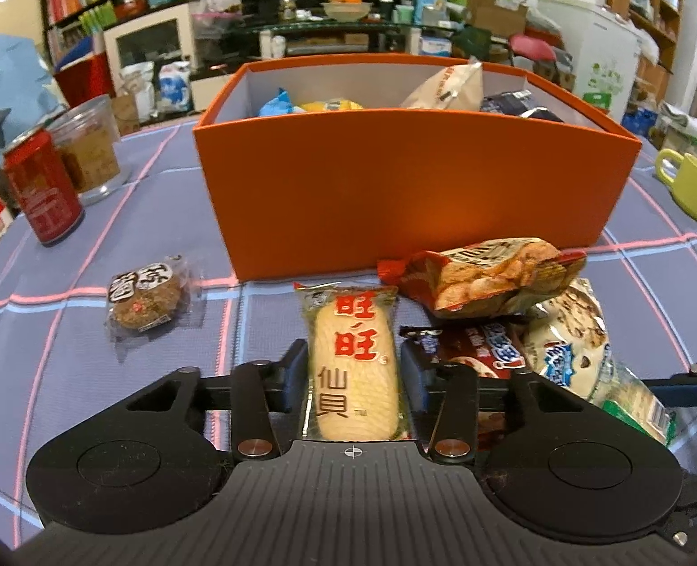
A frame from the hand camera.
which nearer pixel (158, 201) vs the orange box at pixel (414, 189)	The orange box at pixel (414, 189)
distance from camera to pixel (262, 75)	10 in
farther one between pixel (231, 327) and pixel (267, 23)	Pixel (267, 23)
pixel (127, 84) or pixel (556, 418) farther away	Pixel (127, 84)
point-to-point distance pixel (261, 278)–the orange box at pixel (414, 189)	4 in
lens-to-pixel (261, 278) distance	8 in
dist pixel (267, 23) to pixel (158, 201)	57 in
